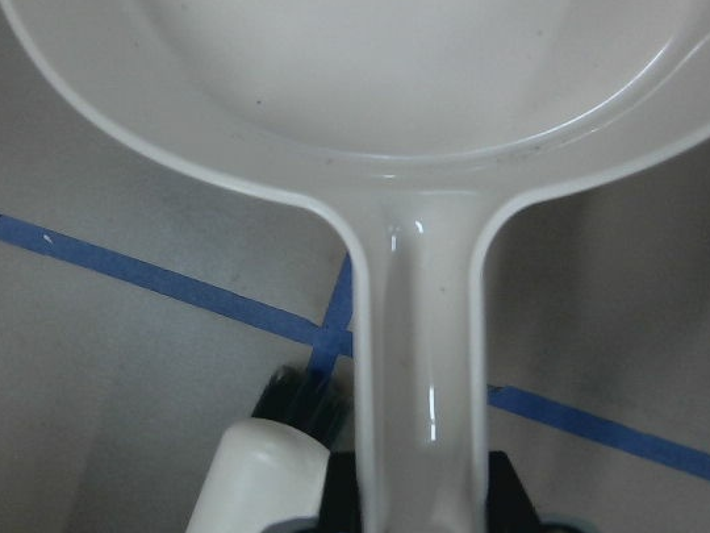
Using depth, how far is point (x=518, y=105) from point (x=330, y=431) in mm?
roughly 136 millimeters
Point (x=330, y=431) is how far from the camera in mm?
roughly 233 millimeters
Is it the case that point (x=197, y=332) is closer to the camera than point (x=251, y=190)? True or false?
false
